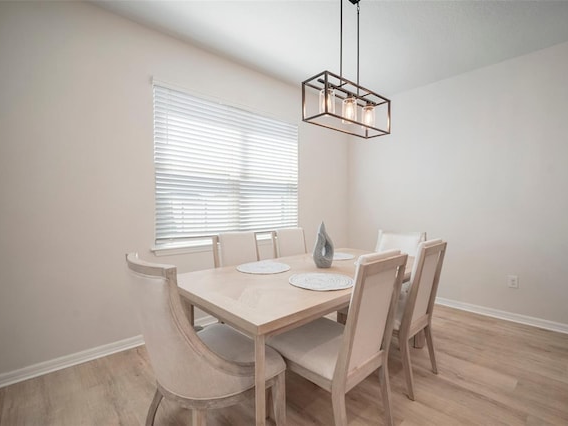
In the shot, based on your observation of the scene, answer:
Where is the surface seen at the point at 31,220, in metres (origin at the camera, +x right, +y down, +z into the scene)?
(-1.66, 0.05, 1.98)

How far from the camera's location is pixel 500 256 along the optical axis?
9.81 ft

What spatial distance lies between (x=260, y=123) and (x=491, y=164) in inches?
96.8

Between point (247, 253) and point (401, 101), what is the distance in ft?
9.24

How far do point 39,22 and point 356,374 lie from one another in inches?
112

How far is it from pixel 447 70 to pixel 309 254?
2476 mm

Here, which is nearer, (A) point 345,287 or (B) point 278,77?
(A) point 345,287

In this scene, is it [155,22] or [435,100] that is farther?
[435,100]

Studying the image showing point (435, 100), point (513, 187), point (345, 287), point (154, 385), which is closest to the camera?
point (345, 287)

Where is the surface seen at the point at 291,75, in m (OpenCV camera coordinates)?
(0.08, -1.52, 3.29)

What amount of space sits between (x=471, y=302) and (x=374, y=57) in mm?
2752

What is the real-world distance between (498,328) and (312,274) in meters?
2.14

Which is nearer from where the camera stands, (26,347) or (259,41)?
(26,347)

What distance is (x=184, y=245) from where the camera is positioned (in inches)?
107

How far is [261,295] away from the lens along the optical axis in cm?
144

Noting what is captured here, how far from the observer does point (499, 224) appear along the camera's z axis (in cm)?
298

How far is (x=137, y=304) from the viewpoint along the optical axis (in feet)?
3.85

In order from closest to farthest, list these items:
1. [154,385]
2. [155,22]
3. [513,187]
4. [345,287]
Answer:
[345,287] → [154,385] → [155,22] → [513,187]

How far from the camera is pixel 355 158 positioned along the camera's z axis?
13.9ft

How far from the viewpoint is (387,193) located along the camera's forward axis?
388 centimetres

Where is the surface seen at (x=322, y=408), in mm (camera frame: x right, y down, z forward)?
(214, 1085, 1645)

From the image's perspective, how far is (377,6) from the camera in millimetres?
2151

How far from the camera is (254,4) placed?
2153mm
